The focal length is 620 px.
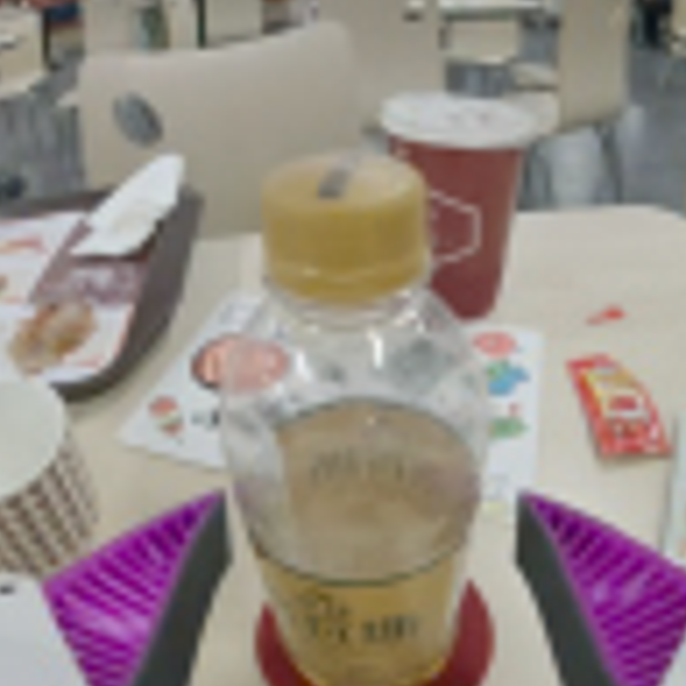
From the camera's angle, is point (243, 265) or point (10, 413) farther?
point (243, 265)

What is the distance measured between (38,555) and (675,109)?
449.3cm

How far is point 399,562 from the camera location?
0.405 feet

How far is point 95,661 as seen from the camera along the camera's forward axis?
82 mm

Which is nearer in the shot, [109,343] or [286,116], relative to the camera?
[109,343]

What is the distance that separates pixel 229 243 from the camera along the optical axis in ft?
1.601

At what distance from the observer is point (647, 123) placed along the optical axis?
3284 millimetres

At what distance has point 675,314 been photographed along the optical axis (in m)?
0.376

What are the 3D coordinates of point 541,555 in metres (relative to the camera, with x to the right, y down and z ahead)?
(0.040, 0.045, 0.119)

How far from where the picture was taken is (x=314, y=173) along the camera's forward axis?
108mm

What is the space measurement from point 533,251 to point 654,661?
409 millimetres

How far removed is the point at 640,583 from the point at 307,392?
2.79 inches

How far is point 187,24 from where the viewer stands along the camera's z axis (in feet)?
8.268

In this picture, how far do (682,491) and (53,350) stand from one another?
1.215 ft

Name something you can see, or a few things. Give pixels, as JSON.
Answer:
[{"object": "clear glass pitcher", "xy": [364, 512]}]

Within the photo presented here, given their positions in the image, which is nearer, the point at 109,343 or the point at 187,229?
the point at 109,343

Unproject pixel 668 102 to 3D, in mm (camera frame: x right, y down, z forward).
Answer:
(2357, -1697, 3784)

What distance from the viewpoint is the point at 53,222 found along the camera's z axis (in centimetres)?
52.4
